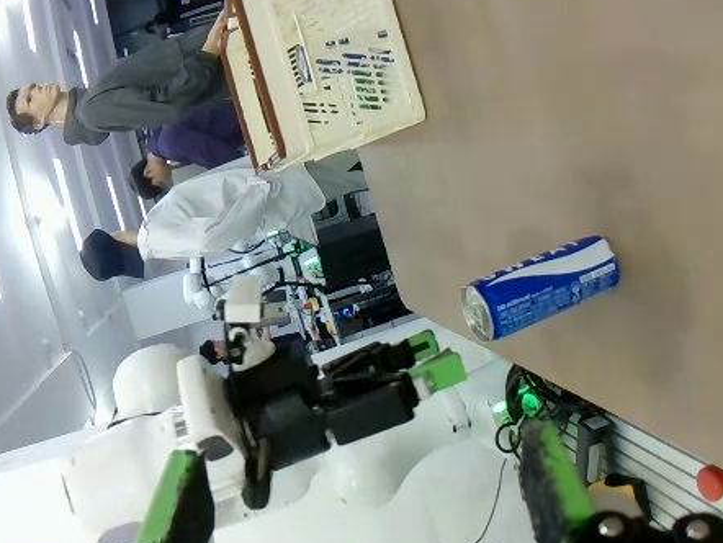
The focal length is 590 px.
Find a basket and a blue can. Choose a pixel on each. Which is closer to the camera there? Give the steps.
Basket: at (316, 59), depth ~ 71.0 cm
Blue can: at (556, 280), depth ~ 46.4 cm
Depths: 46.4 < 71.0
Closer: blue can
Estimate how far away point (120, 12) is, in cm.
595.0
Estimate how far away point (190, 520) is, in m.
0.122
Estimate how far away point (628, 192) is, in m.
0.432
